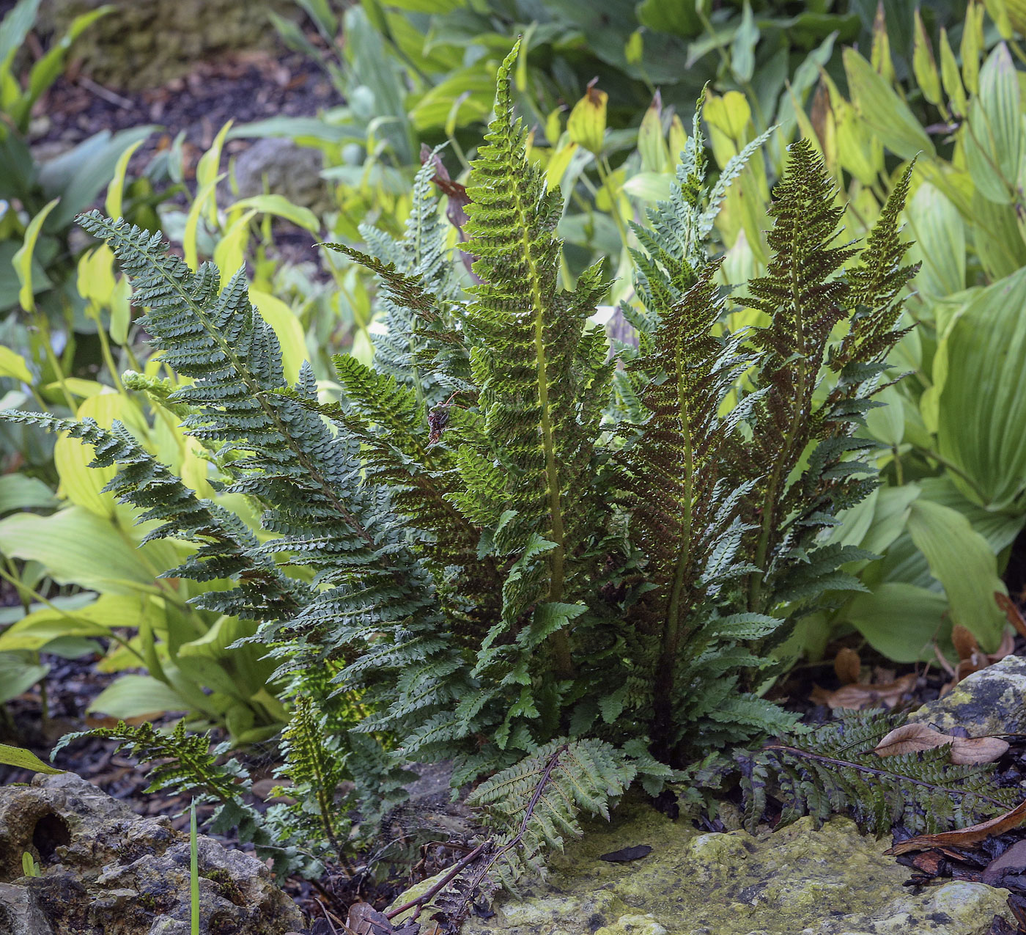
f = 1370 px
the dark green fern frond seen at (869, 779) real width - 8.1 centimetres.
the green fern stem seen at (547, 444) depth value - 93.7 centimetres.
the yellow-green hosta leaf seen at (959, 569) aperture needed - 5.8 centimetres.
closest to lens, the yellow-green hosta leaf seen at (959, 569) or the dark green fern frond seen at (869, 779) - The dark green fern frond.
